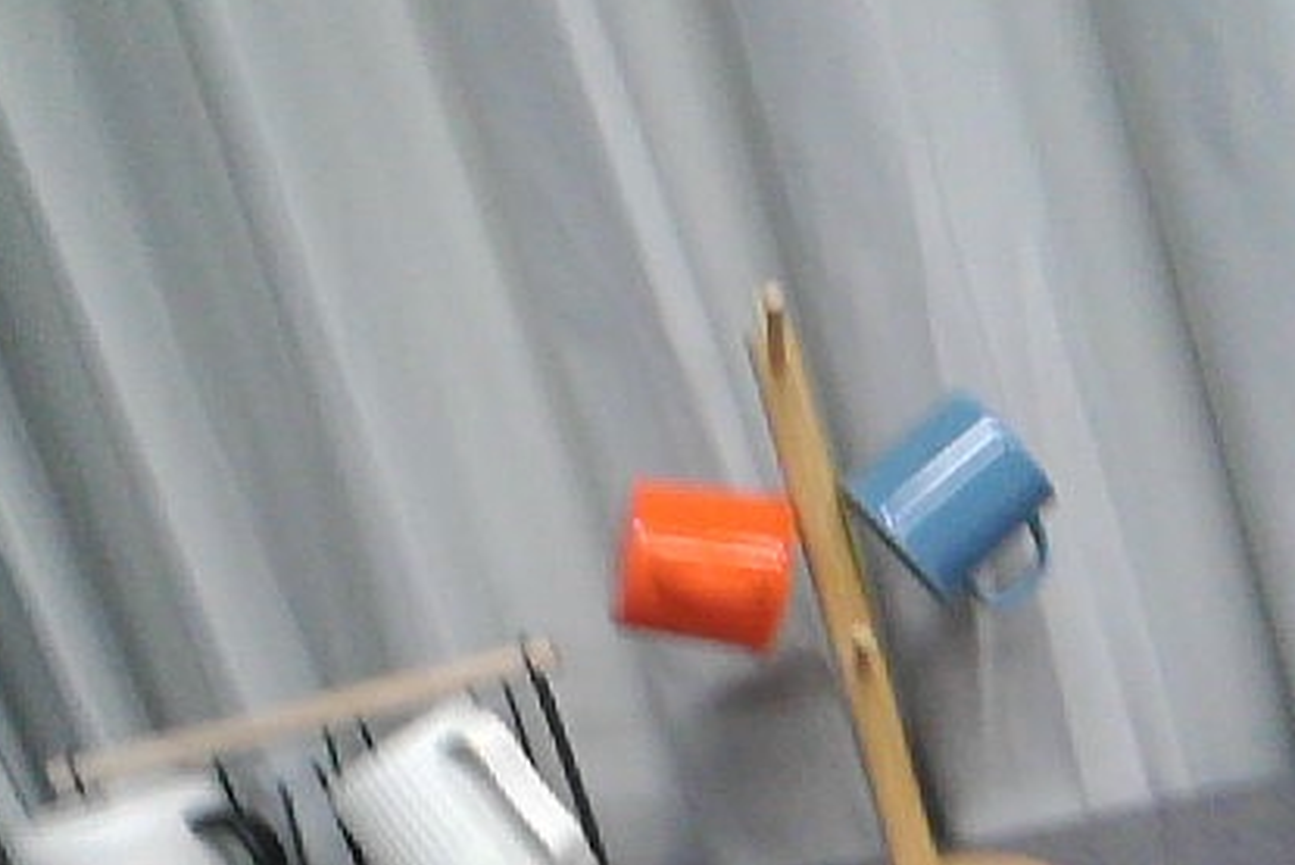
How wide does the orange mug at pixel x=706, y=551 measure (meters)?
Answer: 0.076 m
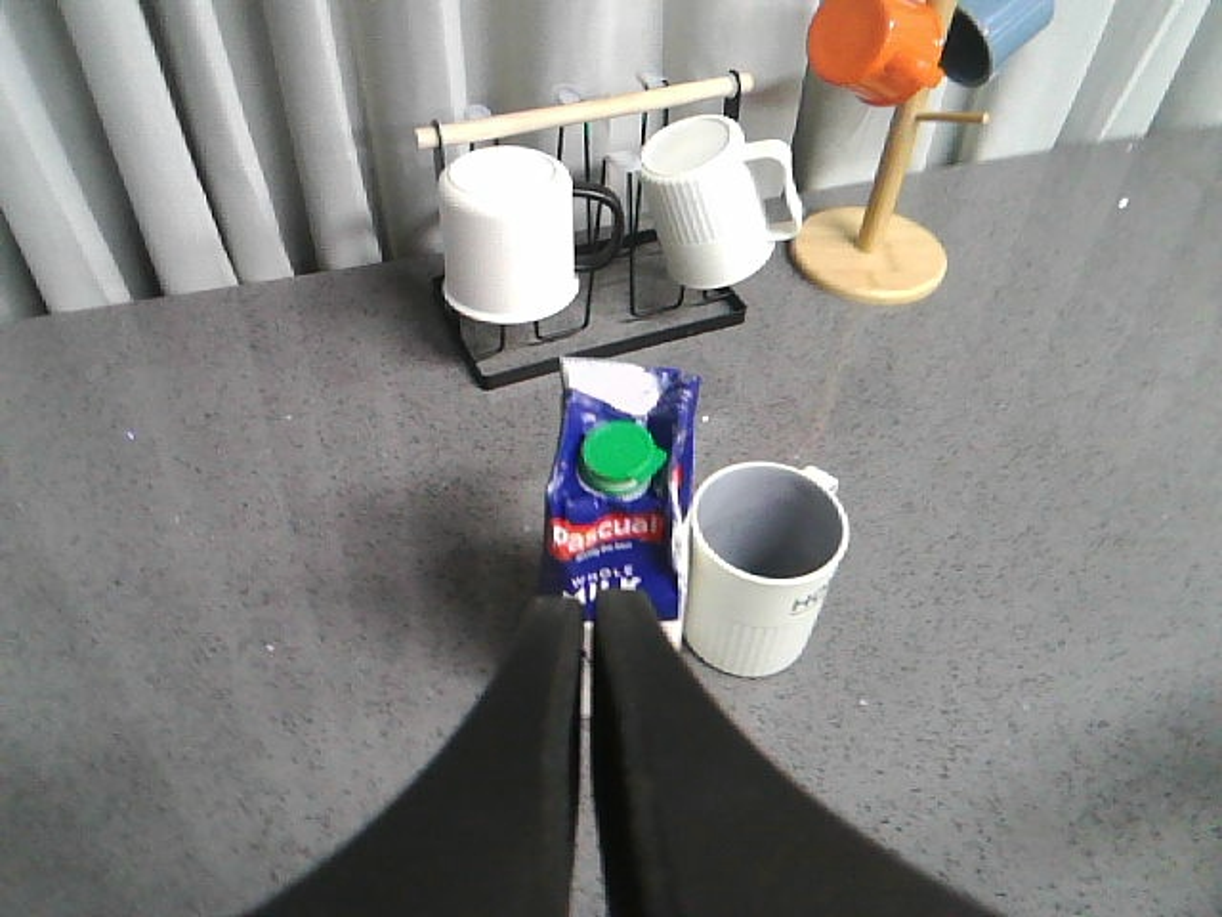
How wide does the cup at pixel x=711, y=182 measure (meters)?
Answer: 0.100 m
